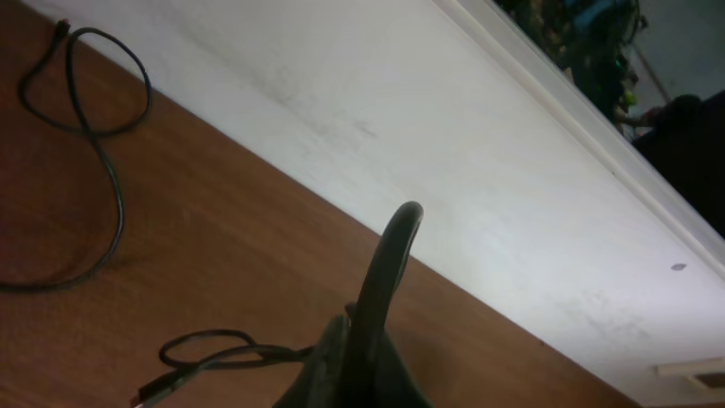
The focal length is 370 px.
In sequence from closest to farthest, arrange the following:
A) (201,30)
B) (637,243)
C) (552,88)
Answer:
(552,88)
(201,30)
(637,243)

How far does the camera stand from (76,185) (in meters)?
0.44

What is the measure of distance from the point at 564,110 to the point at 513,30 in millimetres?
118

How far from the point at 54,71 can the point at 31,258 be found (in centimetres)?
26.3

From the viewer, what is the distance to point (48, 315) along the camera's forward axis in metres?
0.37

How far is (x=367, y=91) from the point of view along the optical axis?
492mm

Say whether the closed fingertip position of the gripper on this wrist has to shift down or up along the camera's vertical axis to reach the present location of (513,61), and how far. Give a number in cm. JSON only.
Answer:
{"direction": "up", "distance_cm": 20.0}

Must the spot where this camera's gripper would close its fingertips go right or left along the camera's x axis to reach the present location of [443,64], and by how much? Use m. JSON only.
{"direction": "right", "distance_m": 0.098}

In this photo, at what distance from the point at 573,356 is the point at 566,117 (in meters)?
0.69

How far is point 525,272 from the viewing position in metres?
0.69

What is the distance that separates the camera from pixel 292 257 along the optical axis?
0.57 meters

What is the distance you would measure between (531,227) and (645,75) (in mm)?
3749

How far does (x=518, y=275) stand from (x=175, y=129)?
650 mm

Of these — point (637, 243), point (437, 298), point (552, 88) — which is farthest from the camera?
point (437, 298)

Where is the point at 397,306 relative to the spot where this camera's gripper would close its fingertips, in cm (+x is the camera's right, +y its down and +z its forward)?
(6.1, 14.5, 55.2)

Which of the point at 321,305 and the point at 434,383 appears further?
the point at 434,383

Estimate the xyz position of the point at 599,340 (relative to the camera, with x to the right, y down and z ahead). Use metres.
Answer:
(0.522, 0.299, 0.803)

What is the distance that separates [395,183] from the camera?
600mm

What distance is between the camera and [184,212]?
19.82 inches

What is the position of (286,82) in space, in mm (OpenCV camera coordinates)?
(-107, -170, 509)

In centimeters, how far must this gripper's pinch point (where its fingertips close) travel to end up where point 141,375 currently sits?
41.0

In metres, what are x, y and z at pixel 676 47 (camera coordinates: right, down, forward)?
(2.706, -1.361, 3.140)

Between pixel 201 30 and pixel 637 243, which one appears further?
pixel 637 243

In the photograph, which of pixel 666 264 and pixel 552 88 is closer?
pixel 552 88

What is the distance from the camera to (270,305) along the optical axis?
0.52 meters

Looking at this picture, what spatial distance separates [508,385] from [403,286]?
0.983 ft

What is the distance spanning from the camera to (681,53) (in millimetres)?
3137
